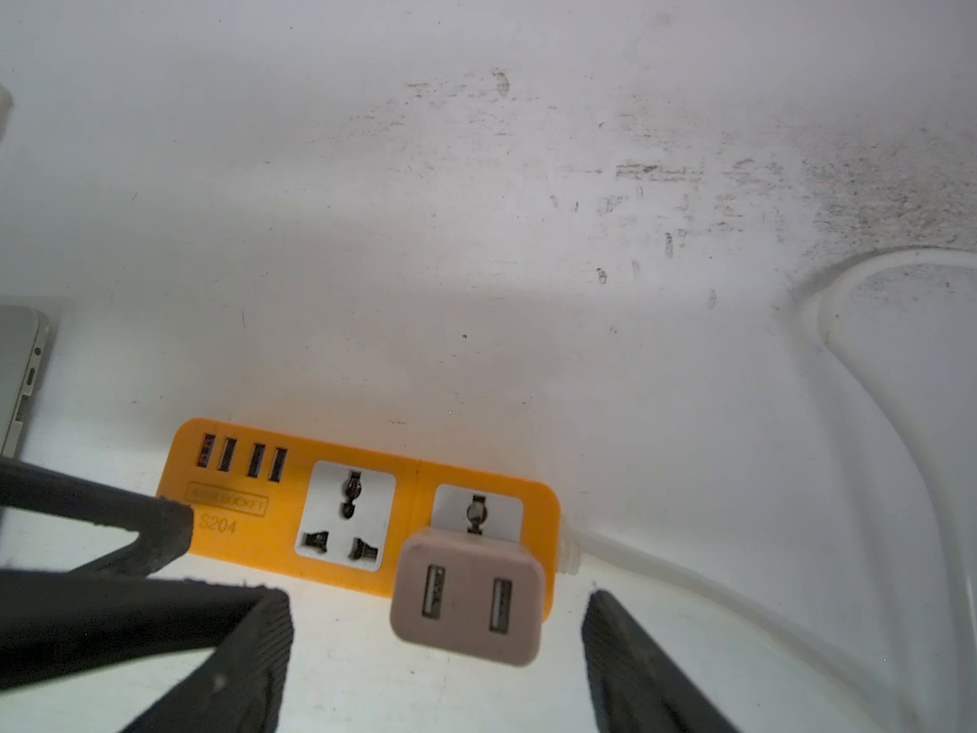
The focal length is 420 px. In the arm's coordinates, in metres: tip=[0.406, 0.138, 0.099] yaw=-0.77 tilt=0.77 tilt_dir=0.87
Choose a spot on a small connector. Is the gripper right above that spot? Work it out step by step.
Small connector: at (469, 597)
Spot straight below the gripper: (434, 598)
Gap right in the picture ~ 0.010 m
Gap up in the picture ~ 0.000 m
Picture right, in the arm's axes = (cos(yaw), sin(yaw)) = (cos(-0.77), sin(-0.77)) = (0.718, -0.696)
Picture up, in the arm's axes = (-sin(yaw), cos(yaw)) = (0.696, 0.718)
Move = gap right * picture right + gap up * picture up = 0.010 * (0.718, -0.696) + 0.000 * (0.696, 0.718) = (0.007, -0.007) m
New position = tip + move = (0.406, 0.138) + (0.007, -0.007) = (0.413, 0.131) m
Distance to move = sqrt(0.007**2 + (-0.007)**2) = 0.010 m
Lined up (within 0.02 m)? 0.010 < 0.02, so yes
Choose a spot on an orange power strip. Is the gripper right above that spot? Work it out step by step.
Orange power strip: at (306, 508)
Spot straight below the gripper: (434, 598)
Gap right in the picture ~ -0.052 m
Gap up in the picture ~ 0.022 m
Picture right, in the arm's axes = (cos(yaw), sin(yaw)) = (cos(-0.77), sin(-0.77)) = (0.718, -0.696)
Picture up, in the arm's axes = (-sin(yaw), cos(yaw)) = (0.696, 0.718)
Move = gap right * picture right + gap up * picture up = -0.052 * (0.718, -0.696) + 0.022 * (0.696, 0.718) = (-0.022, 0.052) m
New position = tip + move = (0.406, 0.138) + (-0.022, 0.052) = (0.384, 0.190) m
Distance to move = sqrt((-0.022)**2 + 0.052**2) = 0.056 m
Lined up (within 0.02 m)? 0.056 >= 0.02, so no
